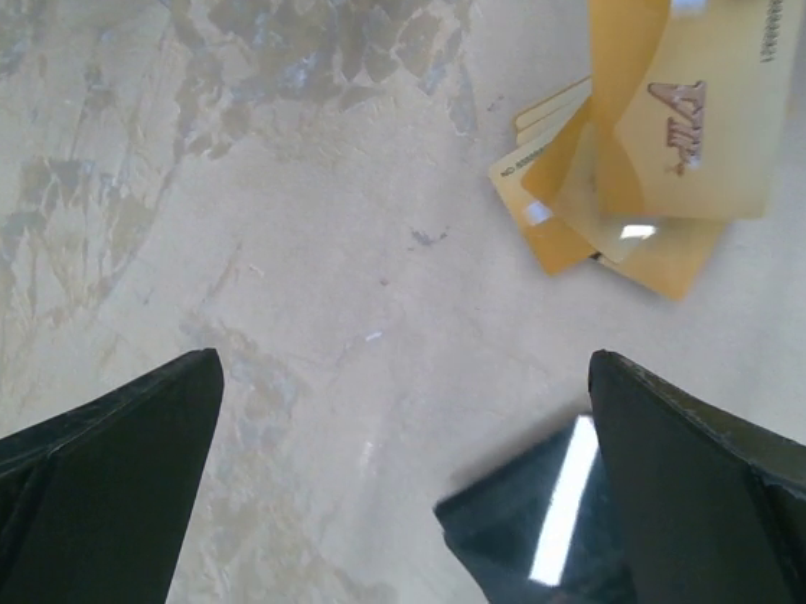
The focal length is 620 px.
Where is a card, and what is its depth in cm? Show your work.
Pixel: (694, 38)
Edges: (591, 87), (789, 87)
Span in pixels = 789 - 591 = 198 px
Actual span ~ 5.3 cm
Distance = focal length * actual span / span in pixels = 620 * 5.3 / 198 = 16.6 cm
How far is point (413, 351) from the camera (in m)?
0.296
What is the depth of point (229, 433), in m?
0.327
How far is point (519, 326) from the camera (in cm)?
28.1
